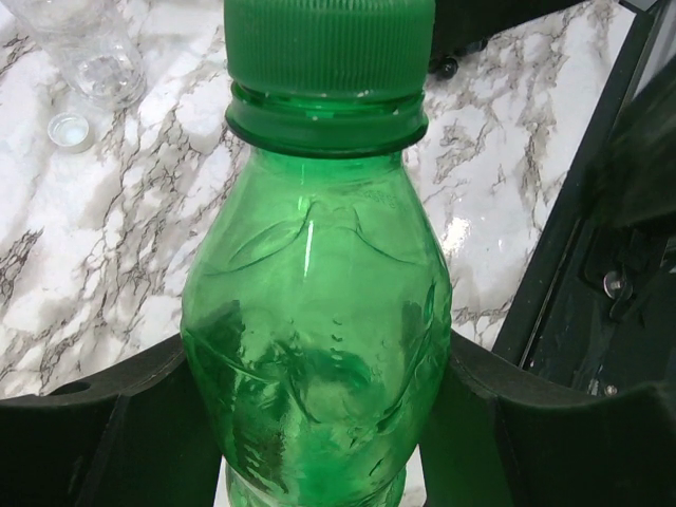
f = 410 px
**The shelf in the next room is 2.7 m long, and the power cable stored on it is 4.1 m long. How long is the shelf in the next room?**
2.7 m

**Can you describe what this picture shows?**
A green plastic bottle with a green cap is between black gripper fingers above a white marble-patterned surface, with a clear plastic item and a small white cap in the background.

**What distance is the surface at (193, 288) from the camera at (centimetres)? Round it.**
8

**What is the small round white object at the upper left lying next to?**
A clear plastic item

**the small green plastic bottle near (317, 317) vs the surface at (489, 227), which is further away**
surface at (489, 227)

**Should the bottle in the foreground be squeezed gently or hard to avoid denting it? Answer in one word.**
Gently

